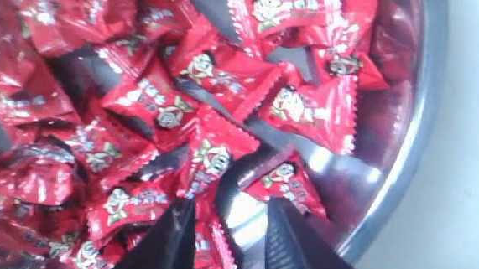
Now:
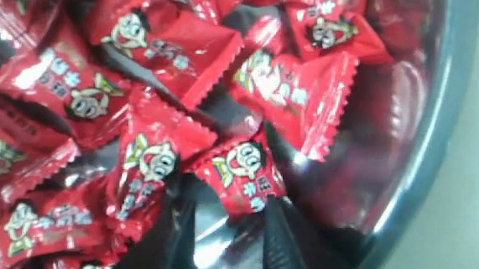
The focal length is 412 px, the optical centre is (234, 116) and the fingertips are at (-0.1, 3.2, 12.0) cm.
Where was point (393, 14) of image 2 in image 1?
[390, 53]
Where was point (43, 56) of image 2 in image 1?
[140, 84]
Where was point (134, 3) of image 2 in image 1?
[205, 47]
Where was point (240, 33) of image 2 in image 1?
[278, 66]
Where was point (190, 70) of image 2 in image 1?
[240, 93]
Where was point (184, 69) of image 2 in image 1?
[236, 92]
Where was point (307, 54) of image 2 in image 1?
[325, 80]
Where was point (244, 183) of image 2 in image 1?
[280, 185]
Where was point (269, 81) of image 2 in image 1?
[296, 107]
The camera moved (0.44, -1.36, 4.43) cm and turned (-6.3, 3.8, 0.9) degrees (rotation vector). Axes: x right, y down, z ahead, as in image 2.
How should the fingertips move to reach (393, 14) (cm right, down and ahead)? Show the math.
Match in image 1: (390, 53)
Lens distortion: small
Corrected for the turn = (390, 53) rotated by (6.3, -3.8, -0.9) degrees = (361, 5)
Shift in x = 361 - 393 = -32 px
Pixels from centre = 361 - 234 = 127 px
Depth = (focal length * move right - pixels from centre * move ahead) / shift = (412 * 0.44 - 127 * 4.43) / (-32) = (181.28 - 562.61) / (-32) = -381.33 / (-32) = 11.9 cm
Right of the camera = (x - centre x) * depth / focal length = (393 - 234) * 11.9 / 412 = 4.6 cm
Down from the camera = (y - centre y) * depth / focal length = (14 - 116) * 11.9 / 412 = -2.9 cm
From the fingertips = (right, down, depth) - fingertips = (4.6, -2.9, 11.9) - (-0.1, 3.2, 12.0) = (4.7, -6.1, -0.1) cm
If I closed now, would that point be between the fingertips? no
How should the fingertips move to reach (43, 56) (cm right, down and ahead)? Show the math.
Match in image 1: (140, 84)
Lens distortion: small
Corrected for the turn = (140, 84) rotated by (6.3, -3.8, -0.9) degrees = (108, 39)
Shift in x = 108 - 43 = 65 px
Pixels from centre = 108 - 234 = -126 px
Depth = (focal length * move right - pixels from centre * move ahead) / shift = (412 * 0.44 - (-126) * 4.43) / 65 = (181.28 - (-558.18)) / 65 = 739.46 / 65 = 11.4 cm
Right of the camera = (x - centre x) * depth / focal length = (43 - 234) * 11.4 / 412 = -5.3 cm
Down from the camera = (y - centre y) * depth / focal length = (56 - 116) * 11.4 / 412 = -1.7 cm
From the fingertips = (right, down, depth) - fingertips = (-5.3, -1.7, 11.4) - (-0.1, 3.2, 12.0) = (-5.2, -4.9, -0.6) cm
If I closed now, would that point be between the fingertips? no
